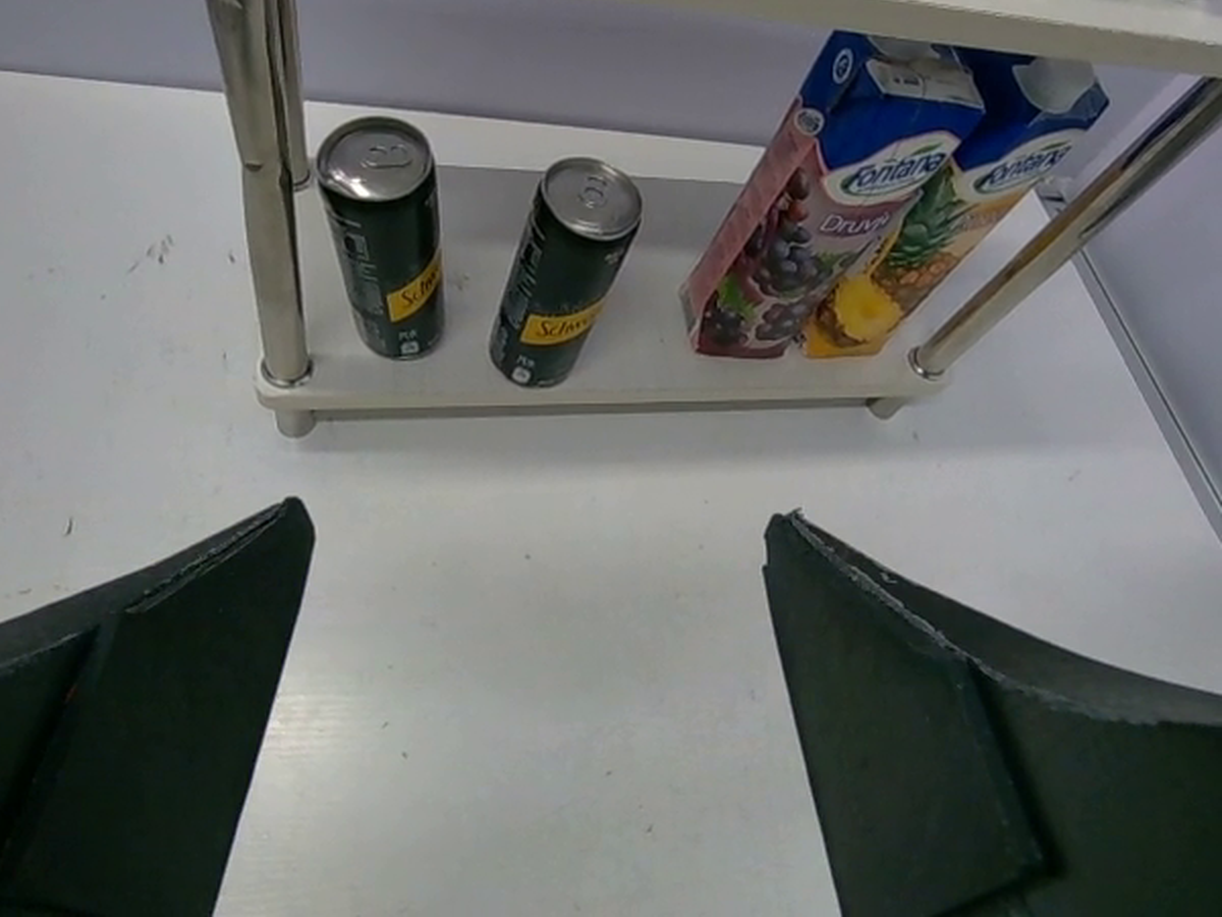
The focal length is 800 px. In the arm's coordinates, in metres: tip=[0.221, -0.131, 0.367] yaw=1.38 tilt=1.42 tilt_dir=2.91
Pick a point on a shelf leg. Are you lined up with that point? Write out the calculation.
Shelf leg: at (1184, 127)
Where the gripper would land if lowered vertically: (399, 774)
Offset right in the image ≈ 0.341 m
Offset up in the image ≈ 0.284 m
Image right, in the arm's axes = (cos(yaw), sin(yaw)) = (cos(1.38), sin(1.38)) = (0.190, 0.982)
Image up, in the arm's axes = (-sin(yaw), cos(yaw)) = (-0.982, 0.190)
Move = offset right × image right + offset up × image up = 0.341 × (0.190, 0.982) + 0.284 × (-0.982, 0.190) = (-0.214, 0.389) m
Target = tip + move = (0.221, -0.131) + (-0.214, 0.389) = (0.007, 0.258) m
Length of the move = √((-0.214)² + 0.389²) = 0.444 m
Lined up (within 0.02 m)? 0.444 ≥ 0.02, so no
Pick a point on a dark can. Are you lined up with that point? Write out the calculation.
Dark can: at (377, 182)
Where the gripper would land if lowered vertically: (399, 774)
Offset right in the image ≈ -0.053 m
Offset up in the image ≈ 0.231 m
Image right, in the arm's axes = (cos(yaw), sin(yaw)) = (cos(1.38), sin(1.38)) = (0.190, 0.982)
Image up, in the arm's axes = (-sin(yaw), cos(yaw)) = (-0.982, 0.190)
Move = offset right × image right + offset up × image up = -0.053 × (0.190, 0.982) + 0.231 × (-0.982, 0.190) = (-0.237, -0.008) m
Target = tip + move = (0.221, -0.131) + (-0.237, -0.008) = (-0.016, -0.139) m
Length of the move = √((-0.237)² + (-0.008)²) = 0.237 m
Lined up (within 0.02 m)? 0.237 ≥ 0.02, so no
